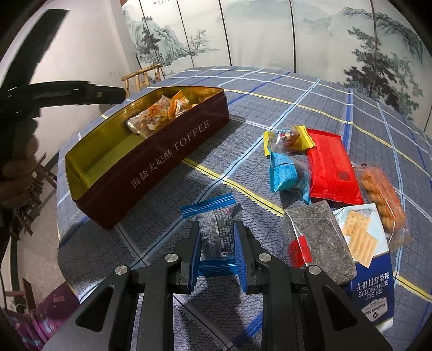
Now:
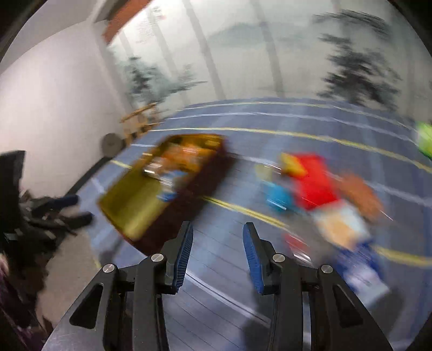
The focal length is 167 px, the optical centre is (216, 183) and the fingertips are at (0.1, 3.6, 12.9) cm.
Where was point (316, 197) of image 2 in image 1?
[328, 180]
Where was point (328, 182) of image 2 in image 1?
[344, 165]
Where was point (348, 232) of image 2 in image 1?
[366, 241]
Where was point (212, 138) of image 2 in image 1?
[207, 91]
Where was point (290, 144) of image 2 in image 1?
[301, 116]
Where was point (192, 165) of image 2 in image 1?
[175, 117]
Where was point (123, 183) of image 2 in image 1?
[100, 133]
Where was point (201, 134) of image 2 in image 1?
[195, 87]
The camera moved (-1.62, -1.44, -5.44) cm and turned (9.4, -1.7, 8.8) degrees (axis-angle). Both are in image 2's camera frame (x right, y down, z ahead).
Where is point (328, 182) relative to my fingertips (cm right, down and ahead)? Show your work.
Match in image 1: (344, 165)
Lens distortion: too large to triangulate
Estimated depth ≈ 18.8 cm
Right of the camera ≈ 15.0 cm
Down from the camera ≈ -0.1 cm
Offset = (right, down, depth) − fingertips = (15.0, -0.1, 18.8) − (0.1, 3.6, 12.9) = (14.9, -3.7, 5.9) cm
If I closed now, would that point be between the fingertips? no
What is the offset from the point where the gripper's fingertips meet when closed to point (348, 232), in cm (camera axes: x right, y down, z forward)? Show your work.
Match in image 1: (366, 241)
Lens distortion: too large to triangulate
Estimated depth ≈ 12.8 cm
Right of the camera ≈ 13.9 cm
Down from the camera ≈ 5.2 cm
Offset = (right, down, depth) − fingertips = (13.9, 5.2, 12.8) − (0.1, 3.6, 12.9) = (13.8, 1.6, -0.1) cm
If I closed now, would that point be between the fingertips? no
